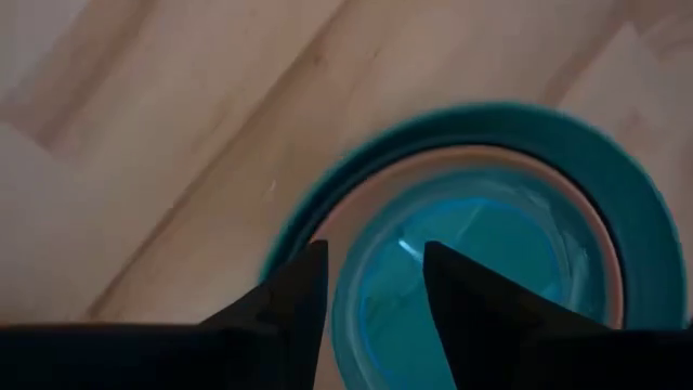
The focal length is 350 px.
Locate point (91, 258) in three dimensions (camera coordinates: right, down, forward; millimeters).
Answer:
(-143, 33, 193)

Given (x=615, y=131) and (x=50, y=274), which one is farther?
(x=615, y=131)

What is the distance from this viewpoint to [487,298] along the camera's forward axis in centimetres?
6.9

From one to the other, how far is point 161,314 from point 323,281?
16.1cm

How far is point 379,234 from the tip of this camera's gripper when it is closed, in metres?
0.082

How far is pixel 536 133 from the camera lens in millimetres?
190

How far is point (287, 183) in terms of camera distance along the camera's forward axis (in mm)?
206

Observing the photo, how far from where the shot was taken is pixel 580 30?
224 millimetres

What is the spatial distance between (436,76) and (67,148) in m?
0.209

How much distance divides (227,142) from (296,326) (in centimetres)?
15.5

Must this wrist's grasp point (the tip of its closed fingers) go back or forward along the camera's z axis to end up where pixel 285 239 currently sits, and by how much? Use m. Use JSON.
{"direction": "forward", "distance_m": 0.059}

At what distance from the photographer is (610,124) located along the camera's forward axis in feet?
0.783

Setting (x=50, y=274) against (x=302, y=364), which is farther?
(x=50, y=274)

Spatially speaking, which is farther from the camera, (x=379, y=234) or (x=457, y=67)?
(x=457, y=67)

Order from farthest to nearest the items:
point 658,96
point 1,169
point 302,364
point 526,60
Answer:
point 658,96 → point 526,60 → point 1,169 → point 302,364

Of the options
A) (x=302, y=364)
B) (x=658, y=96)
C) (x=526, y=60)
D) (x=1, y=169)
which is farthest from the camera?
(x=658, y=96)

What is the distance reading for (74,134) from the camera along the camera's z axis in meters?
0.182

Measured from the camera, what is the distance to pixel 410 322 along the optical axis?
0.207 meters

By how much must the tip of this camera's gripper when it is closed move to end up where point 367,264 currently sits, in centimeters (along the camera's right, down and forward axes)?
(0.0, 1.7, 8.4)

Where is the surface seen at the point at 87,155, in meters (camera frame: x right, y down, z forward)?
(-0.139, -0.023, 0.184)

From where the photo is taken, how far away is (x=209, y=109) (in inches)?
7.56

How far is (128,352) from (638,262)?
0.865 ft

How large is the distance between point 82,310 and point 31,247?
4.3 centimetres

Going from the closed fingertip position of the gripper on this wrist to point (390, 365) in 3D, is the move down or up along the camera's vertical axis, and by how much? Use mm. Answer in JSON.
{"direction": "down", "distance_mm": 80}

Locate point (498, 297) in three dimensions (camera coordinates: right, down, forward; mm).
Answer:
(30, 19, 69)

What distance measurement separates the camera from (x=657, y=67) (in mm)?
238

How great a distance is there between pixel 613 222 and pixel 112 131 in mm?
287
